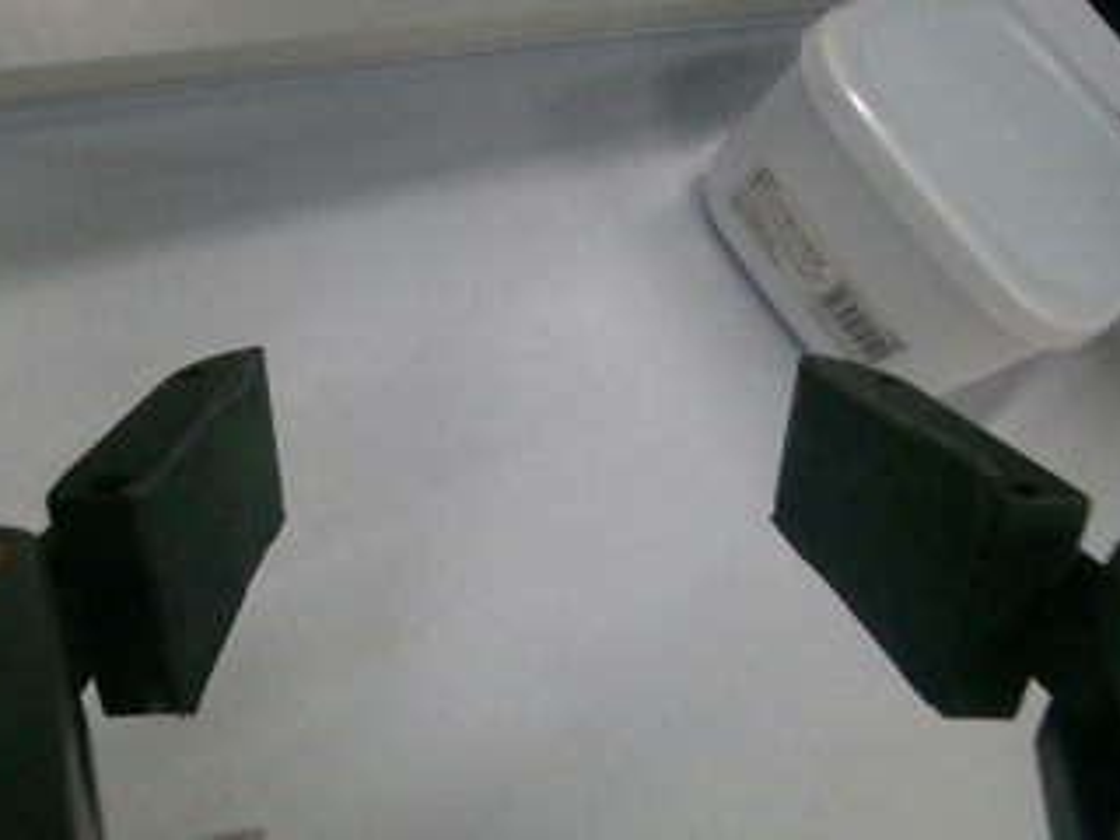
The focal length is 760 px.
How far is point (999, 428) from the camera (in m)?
0.270
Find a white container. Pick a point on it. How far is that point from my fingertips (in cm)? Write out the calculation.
Where the fingertips would meet: pixel (513, 387), depth ≈ 10.8 cm
White container: pixel (950, 211), depth ≈ 19.8 cm
Forward = object depth - fingertip depth = 19.8 - 10.8 = 9.0 cm
Right of the fingertips ≈ 11.9 cm
Down from the fingertips ≈ -5.0 cm
Total distance = √(forward² + right² + down²) = √(9.0² + 11.9² + (-5.0)²) = 15.7 cm
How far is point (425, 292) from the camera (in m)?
0.203
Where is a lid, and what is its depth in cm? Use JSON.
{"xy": [1013, 169], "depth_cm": 21.5}
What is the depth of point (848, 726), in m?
0.197
